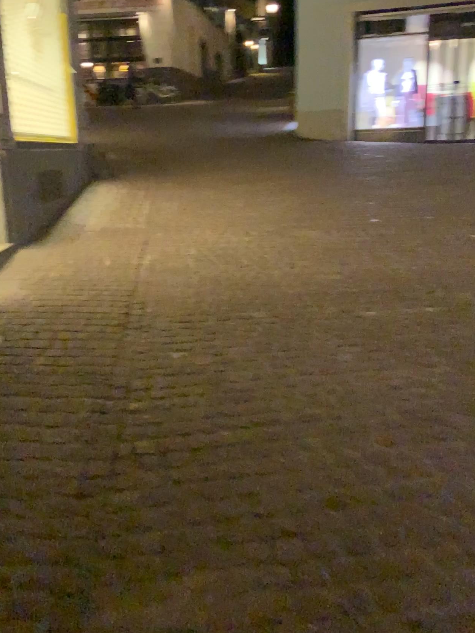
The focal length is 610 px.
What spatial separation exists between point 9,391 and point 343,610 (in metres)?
1.80

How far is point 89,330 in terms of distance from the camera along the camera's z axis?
3.46m

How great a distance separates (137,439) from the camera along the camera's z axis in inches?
96.6

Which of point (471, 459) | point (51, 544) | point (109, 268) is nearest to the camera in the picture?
point (51, 544)

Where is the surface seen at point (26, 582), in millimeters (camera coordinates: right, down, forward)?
(-604, 761, 1746)

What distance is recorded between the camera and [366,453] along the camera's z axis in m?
2.31

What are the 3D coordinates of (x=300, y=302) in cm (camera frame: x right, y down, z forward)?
(40, -9, 386)

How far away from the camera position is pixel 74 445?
7.87 ft

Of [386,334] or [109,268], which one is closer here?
[386,334]

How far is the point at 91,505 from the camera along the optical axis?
6.77 feet

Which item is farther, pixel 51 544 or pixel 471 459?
pixel 471 459

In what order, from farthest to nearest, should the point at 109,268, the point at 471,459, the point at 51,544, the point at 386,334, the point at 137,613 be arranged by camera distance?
1. the point at 109,268
2. the point at 386,334
3. the point at 471,459
4. the point at 51,544
5. the point at 137,613

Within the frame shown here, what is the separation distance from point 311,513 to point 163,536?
19.2 inches

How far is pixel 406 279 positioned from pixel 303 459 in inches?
89.9

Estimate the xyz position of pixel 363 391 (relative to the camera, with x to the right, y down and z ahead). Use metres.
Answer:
(0.58, 0.34, 2.77)

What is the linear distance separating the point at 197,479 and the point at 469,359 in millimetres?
1609

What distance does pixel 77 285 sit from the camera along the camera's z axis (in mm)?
4189

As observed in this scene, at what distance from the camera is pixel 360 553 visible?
72.1 inches

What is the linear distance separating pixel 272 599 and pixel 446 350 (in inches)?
73.6

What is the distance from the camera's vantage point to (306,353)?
10.4 feet

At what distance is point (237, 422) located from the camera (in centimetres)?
255

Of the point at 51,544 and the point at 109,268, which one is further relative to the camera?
the point at 109,268

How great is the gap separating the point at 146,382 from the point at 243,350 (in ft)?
1.89
